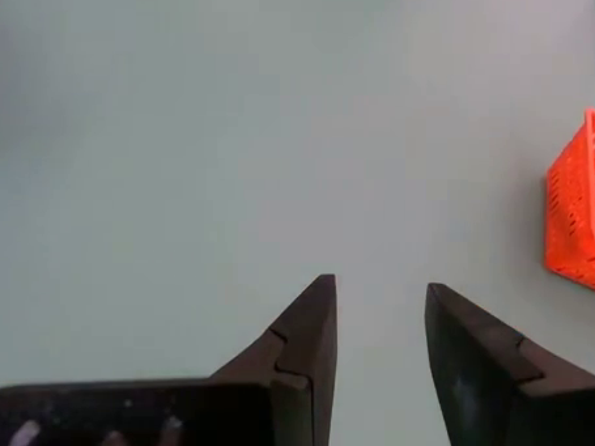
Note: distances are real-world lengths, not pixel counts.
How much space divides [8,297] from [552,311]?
0.944 feet

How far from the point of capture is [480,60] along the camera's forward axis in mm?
354

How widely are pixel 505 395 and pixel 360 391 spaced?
0.506 feet

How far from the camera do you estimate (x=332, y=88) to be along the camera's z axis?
29.6cm

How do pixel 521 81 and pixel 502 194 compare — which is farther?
pixel 521 81

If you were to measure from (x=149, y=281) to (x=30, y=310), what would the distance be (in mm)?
48

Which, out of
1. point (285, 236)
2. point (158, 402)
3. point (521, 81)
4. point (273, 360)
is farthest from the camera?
point (521, 81)

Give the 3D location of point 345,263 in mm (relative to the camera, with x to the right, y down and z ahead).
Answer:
(27, 22, 235)

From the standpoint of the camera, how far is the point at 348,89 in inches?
11.78

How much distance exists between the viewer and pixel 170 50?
0.916 feet

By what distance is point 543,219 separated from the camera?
28.4cm

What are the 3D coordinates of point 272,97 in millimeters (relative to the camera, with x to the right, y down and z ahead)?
(-15, -81, 280)

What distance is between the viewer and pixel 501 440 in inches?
2.49

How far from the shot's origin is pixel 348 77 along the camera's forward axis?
305mm

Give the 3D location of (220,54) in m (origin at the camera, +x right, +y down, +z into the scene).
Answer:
(-0.049, -0.110, 0.287)

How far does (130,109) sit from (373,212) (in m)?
0.151

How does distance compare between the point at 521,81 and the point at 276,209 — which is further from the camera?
the point at 521,81

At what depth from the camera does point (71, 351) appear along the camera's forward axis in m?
0.189

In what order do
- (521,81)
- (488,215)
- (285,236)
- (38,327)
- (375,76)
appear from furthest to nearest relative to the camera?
(521,81)
(375,76)
(488,215)
(285,236)
(38,327)

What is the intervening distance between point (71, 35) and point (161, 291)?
0.552 feet

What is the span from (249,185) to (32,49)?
14.3 centimetres

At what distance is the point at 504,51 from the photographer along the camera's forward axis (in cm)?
36.9

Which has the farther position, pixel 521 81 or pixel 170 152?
pixel 521 81
